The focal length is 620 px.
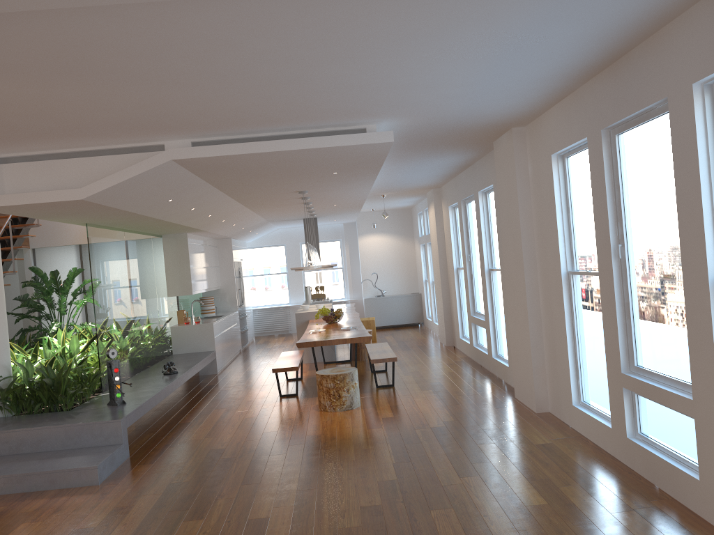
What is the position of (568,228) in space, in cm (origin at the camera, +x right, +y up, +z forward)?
(178, 33, 521)

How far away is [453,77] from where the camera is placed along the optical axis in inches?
157

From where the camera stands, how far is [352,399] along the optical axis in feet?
21.8

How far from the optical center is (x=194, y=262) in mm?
10126

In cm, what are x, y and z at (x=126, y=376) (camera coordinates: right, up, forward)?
(-285, -135, 764)

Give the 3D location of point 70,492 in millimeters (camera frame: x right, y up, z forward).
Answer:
(-2206, -1733, 4766)

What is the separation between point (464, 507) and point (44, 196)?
393 cm

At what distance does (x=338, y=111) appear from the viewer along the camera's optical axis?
4.62 m

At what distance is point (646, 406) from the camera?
162 inches

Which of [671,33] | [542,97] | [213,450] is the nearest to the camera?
[671,33]

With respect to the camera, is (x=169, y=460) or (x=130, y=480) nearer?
(x=130, y=480)

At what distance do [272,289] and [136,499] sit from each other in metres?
10.6

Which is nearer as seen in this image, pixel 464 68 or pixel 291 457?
pixel 464 68

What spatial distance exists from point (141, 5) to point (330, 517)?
3032 mm

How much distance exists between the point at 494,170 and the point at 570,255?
2101mm

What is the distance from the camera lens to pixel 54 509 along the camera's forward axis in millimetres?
4419

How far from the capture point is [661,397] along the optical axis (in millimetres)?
3747

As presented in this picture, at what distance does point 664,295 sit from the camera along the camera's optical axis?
12.3 ft

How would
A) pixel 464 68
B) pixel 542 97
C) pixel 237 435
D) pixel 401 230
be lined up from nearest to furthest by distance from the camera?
pixel 464 68, pixel 542 97, pixel 237 435, pixel 401 230

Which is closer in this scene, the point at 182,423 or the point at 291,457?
the point at 291,457

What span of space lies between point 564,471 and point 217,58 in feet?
11.4

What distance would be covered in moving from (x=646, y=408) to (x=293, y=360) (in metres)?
4.70

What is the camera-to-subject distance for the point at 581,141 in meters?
4.63
